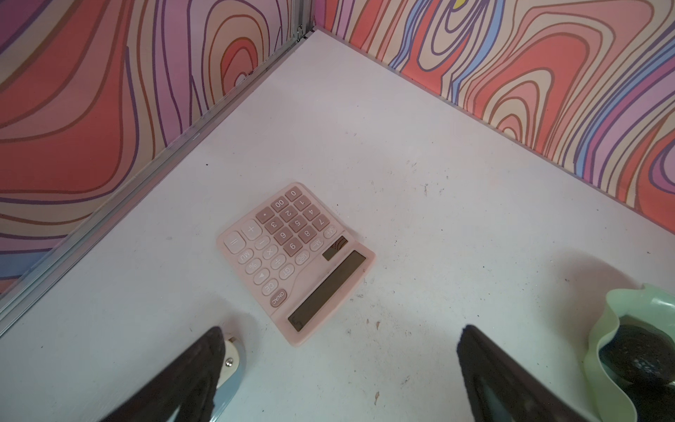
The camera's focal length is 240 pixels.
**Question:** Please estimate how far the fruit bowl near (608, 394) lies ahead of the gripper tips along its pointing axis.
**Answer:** approximately 7.7 centimeters

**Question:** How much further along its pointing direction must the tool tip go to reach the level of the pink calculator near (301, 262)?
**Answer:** approximately 14.3 centimeters

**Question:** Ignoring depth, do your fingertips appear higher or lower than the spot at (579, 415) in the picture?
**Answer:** higher

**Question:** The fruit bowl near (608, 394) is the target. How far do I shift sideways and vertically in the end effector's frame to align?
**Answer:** right: 28.9 centimeters, then down: 19.4 centimeters

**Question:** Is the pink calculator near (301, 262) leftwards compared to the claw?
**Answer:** yes

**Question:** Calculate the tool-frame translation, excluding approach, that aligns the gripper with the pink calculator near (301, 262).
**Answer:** left: 3.9 centimeters, then down: 7.8 centimeters

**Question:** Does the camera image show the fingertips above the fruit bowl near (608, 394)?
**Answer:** yes

